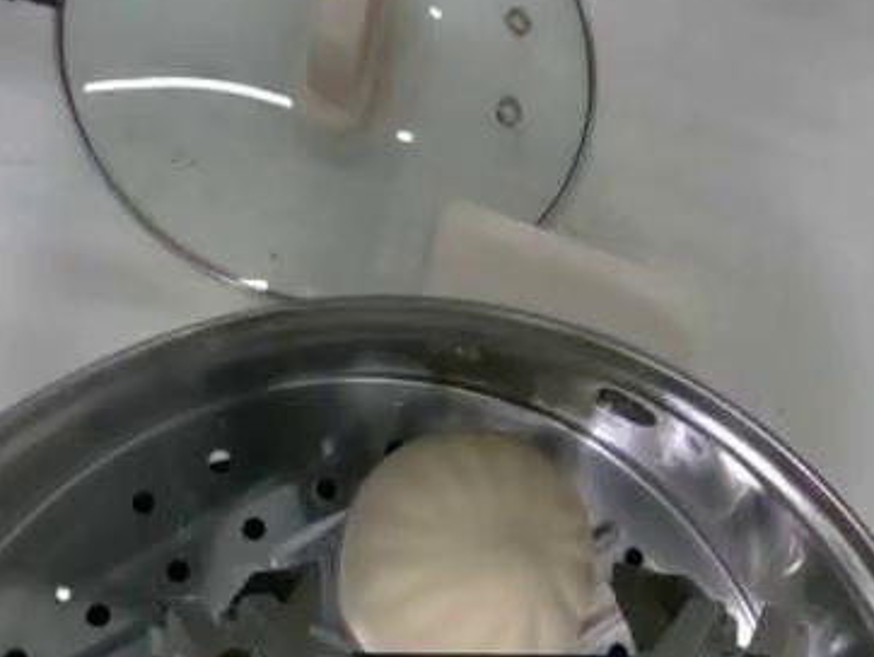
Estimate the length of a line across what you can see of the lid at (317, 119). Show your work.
Physical size ≈ 27.0 cm
Endpoints: (78, 119), (587, 119)
Size in pixels = 587 - 78 = 509 px
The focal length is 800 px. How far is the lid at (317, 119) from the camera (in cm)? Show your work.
Depth = focal length × physical size / size in pixels = 800 × 27.0 / 509 = 42.4 cm
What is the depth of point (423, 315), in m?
0.239
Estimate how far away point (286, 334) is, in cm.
23.3
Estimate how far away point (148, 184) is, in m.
0.399
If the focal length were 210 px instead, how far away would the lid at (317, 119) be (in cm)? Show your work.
Depth = focal length × physical size / size in pixels = 210 × 27.0 / 509 = 11.1 cm
